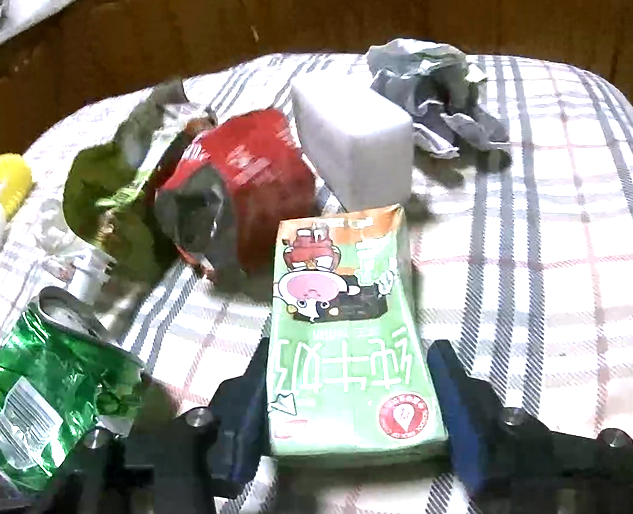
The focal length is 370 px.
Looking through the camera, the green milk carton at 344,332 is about 10.1 centimeters away.
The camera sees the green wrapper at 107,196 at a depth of 15.1 centimeters.
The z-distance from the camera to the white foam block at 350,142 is 13.1 centimeters.
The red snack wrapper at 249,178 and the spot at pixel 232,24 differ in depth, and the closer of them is the red snack wrapper at 249,178.
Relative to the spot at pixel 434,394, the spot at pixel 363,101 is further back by 5.2 centimeters.
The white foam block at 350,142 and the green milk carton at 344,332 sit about 7.0 centimeters from each other.
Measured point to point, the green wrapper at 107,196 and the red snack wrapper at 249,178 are 7.8 centimeters apart.
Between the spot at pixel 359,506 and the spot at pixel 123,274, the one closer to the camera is the spot at pixel 359,506.
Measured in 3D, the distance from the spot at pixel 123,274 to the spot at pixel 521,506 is 17.7 centimeters.
